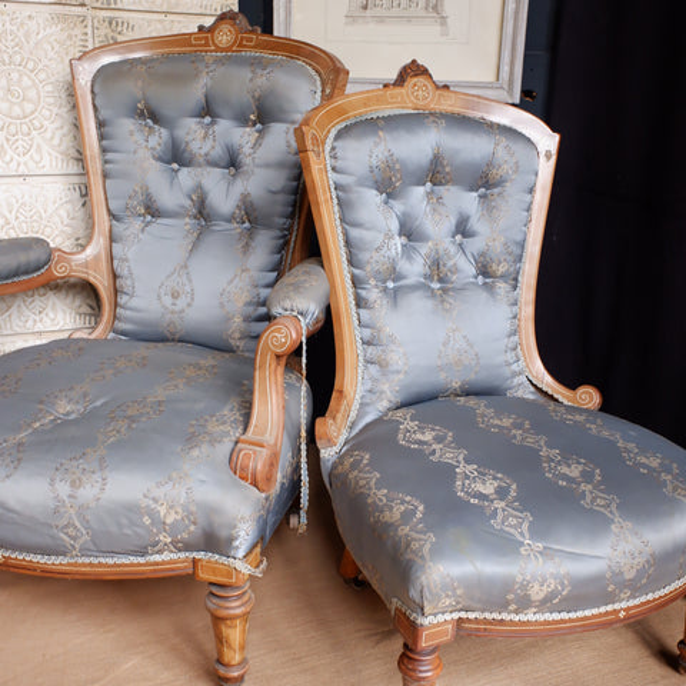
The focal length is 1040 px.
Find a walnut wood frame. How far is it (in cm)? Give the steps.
Position in the image: (325, 219)
Endpoints: (336, 445), (405, 67)
Size in pixels = √((405 − 336)² + (445 − 67)²) = 384 px
Physical size ≈ 62.8 cm
Distance = focal length × physical size ÷ size in pixels = 1040 × 62.8 ÷ 384 = 170.1 cm
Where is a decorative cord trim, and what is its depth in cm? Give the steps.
Position in the image: (303, 435)
Endpoints: (300, 315), (303, 532)
Size in pixels = √((303 − 300)² + (532 − 315)²) = 217 px
Physical size ≈ 34.0 cm
Distance = focal length × physical size ÷ size in pixels = 1040 × 34.0 ÷ 217 = 162.9 cm
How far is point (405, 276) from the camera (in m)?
1.70
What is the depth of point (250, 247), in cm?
184.2
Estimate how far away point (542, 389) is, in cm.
175.7
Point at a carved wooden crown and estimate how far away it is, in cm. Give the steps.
Position in the image: (235, 20)
Endpoints: (200, 25), (260, 29)
Size in pixels = √((260 − 200)² + (29 − 25)²) = 60 px
Physical size ≈ 11.0 cm
Distance = focal length × physical size ÷ size in pixels = 1040 × 11.0 ÷ 60 = 190.7 cm
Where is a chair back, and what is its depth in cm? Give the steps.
Position in the image: (429, 243)
Endpoints: (420, 66), (429, 398)
Size in pixels = √((429 − 420)² + (398 − 66)²) = 332 px
Physical size ≈ 54.2 cm
Distance = focal length × physical size ÷ size in pixels = 1040 × 54.2 ÷ 332 = 169.8 cm
